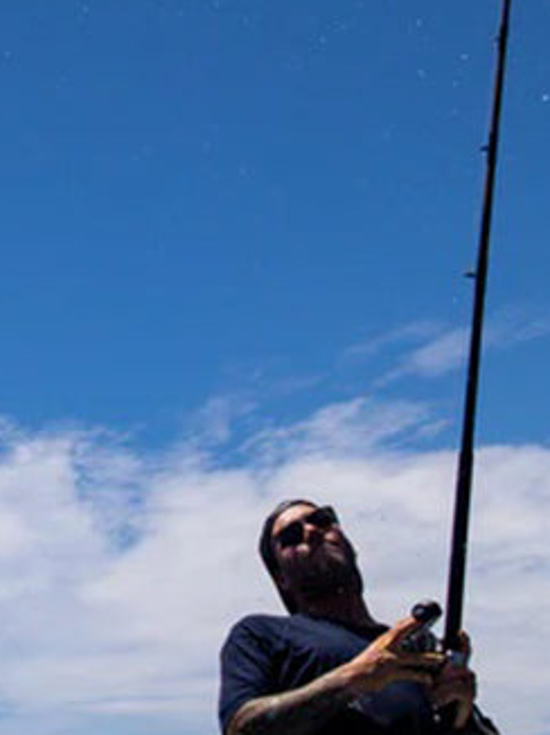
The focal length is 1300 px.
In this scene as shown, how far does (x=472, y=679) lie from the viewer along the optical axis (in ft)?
10.1

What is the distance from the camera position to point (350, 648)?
3.25m

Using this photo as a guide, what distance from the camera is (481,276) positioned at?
3.46 meters

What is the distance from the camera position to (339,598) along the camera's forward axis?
3443 millimetres

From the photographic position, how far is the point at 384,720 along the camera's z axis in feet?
10.2

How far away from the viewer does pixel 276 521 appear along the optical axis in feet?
11.6

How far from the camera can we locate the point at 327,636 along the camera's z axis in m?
3.26

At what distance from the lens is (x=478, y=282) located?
3.46 m
